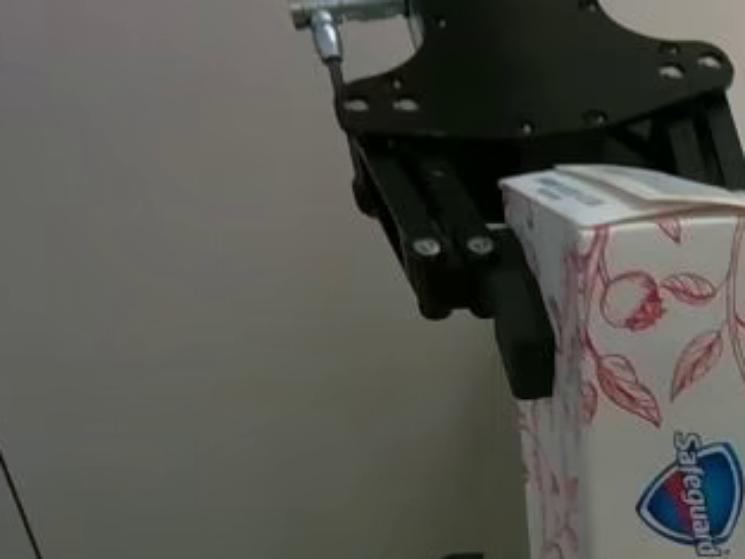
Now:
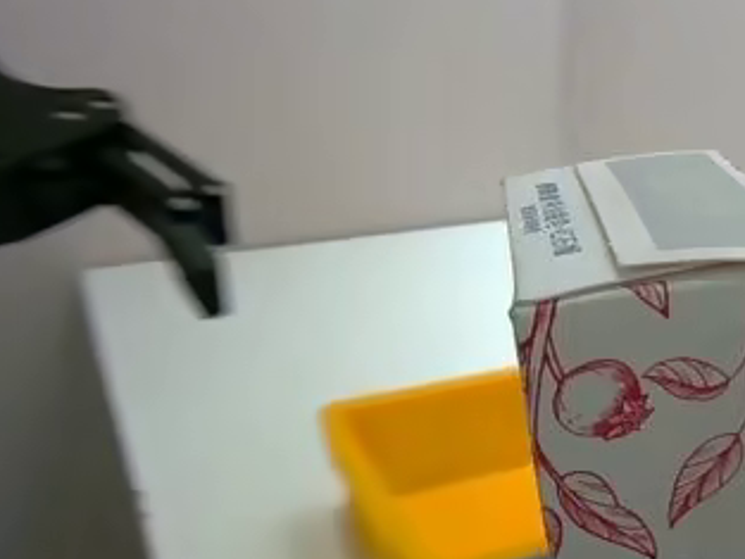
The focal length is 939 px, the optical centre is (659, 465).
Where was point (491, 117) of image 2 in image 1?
out of view
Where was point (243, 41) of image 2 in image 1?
[736, 19]
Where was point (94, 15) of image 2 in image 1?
out of view
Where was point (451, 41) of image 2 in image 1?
out of view
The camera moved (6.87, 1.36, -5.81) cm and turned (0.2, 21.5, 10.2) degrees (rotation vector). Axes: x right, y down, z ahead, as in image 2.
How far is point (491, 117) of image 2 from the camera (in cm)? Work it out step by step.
Match in image 1: out of view, so can't triangulate
Depth ≈ 96.4 cm
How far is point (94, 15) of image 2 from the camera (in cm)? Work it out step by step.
Match in image 1: out of view, so can't triangulate
Depth ≈ 75.6 cm
